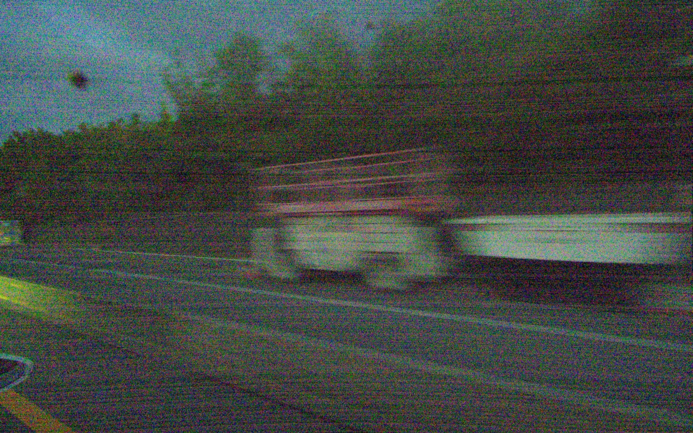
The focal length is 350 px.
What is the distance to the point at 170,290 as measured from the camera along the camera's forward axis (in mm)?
8237

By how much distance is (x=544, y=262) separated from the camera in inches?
253

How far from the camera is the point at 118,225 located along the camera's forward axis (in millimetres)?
19308

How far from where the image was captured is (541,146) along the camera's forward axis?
1014cm

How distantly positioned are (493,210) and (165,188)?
18212 mm

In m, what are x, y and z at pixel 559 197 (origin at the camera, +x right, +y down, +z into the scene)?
(4.99, -0.57, 8.31)

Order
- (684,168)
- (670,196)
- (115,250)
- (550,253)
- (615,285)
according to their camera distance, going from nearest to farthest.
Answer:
(615,285)
(550,253)
(670,196)
(684,168)
(115,250)

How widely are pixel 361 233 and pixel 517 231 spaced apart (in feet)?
11.4

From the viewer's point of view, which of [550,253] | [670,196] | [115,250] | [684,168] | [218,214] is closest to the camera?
[550,253]

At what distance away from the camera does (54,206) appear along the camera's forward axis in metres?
27.5

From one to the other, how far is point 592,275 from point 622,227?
2.84ft

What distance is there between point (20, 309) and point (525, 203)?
10514 mm

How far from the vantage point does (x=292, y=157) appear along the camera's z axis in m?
14.8

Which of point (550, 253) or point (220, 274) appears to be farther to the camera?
point (220, 274)

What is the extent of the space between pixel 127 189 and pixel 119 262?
32.4ft

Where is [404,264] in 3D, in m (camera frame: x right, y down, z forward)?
(1.23, 0.85, 7.59)

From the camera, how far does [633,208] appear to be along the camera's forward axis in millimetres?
7599

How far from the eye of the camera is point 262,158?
18.2m

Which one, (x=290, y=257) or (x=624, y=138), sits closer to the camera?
(x=290, y=257)

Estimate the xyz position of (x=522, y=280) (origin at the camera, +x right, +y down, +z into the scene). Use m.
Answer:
(3.32, 1.05, 6.70)

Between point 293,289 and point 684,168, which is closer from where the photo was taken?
point 293,289

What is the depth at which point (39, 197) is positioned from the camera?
3023 cm

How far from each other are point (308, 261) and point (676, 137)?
410 inches
